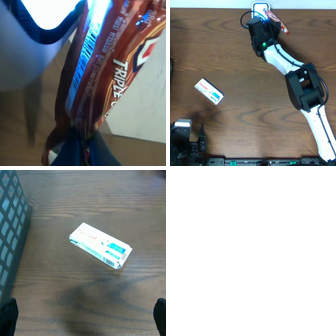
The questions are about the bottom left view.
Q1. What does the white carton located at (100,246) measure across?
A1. 5.5 cm

